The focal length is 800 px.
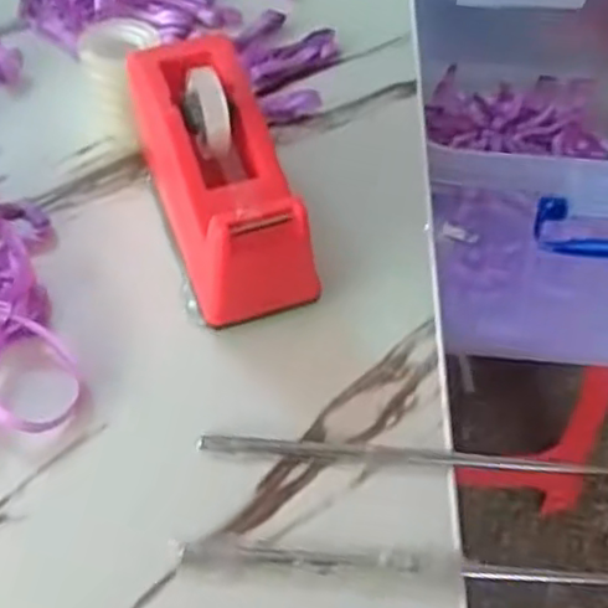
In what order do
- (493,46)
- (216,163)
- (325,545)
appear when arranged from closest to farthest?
(325,545) < (216,163) < (493,46)

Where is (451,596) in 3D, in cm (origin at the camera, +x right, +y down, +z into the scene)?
(5.9, 11.7, 33.1)

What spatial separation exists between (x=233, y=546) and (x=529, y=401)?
91.6 centimetres

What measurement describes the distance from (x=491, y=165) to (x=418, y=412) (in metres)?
0.23

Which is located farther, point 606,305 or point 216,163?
point 606,305

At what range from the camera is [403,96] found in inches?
20.21

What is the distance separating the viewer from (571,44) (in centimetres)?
95.2

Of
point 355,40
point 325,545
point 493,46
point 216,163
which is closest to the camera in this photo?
point 325,545

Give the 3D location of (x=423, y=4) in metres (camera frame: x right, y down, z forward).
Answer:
(0.155, -0.387, 1.024)

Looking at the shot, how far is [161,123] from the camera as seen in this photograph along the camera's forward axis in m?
0.40

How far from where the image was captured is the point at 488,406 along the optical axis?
1.18 meters

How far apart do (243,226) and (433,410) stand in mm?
125

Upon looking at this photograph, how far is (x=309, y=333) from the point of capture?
1.333 ft

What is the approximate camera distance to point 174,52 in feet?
1.38

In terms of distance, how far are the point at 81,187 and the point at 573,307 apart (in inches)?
19.43

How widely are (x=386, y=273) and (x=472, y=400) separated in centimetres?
78.3

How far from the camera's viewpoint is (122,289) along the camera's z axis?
1.345 ft

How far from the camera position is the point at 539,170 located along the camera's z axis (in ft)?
1.78

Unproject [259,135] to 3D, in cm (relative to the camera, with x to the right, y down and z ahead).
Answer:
(-2.2, -8.6, 40.2)

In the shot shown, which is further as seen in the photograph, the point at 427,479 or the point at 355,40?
the point at 355,40

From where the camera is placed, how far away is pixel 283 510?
349mm

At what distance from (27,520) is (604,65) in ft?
2.68

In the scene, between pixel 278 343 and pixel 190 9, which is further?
pixel 190 9
